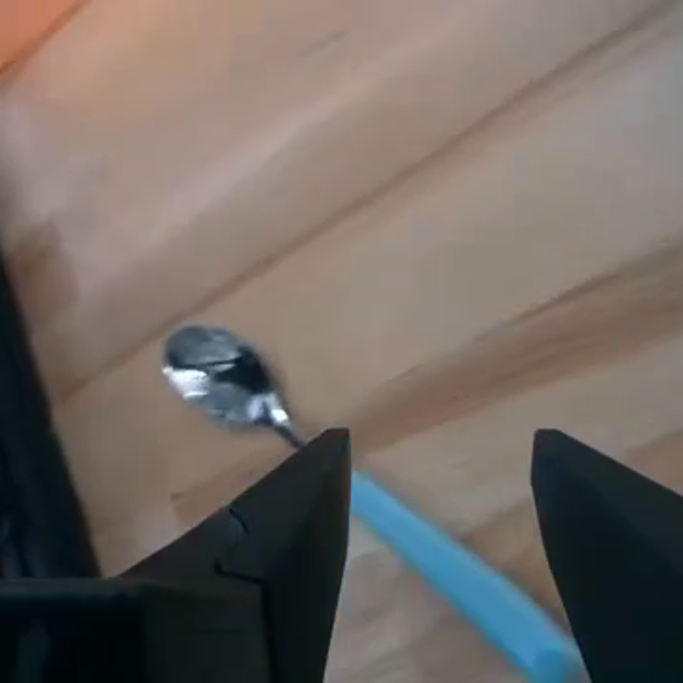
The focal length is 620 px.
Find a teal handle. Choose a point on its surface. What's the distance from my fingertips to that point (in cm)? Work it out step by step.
Where the fingertips would meet: pixel (443, 454), depth ≈ 11.0 cm
Teal handle: pixel (515, 623), depth ≈ 16.3 cm
Ahead = object depth − fingertip depth = 16.3 − 11.0 = 5.3 cm
Right of the fingertips ≈ 2.4 cm
Down from the fingertips ≈ 5.4 cm
Total distance = √(ahead² + right² + down²) = √(5.3² + 2.4² + 5.4²) = 7.9 cm
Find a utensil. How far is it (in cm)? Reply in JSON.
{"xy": [215, 369], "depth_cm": 21.1}
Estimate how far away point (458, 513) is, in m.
0.18
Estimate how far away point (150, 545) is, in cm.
22.3
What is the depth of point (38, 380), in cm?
24.8
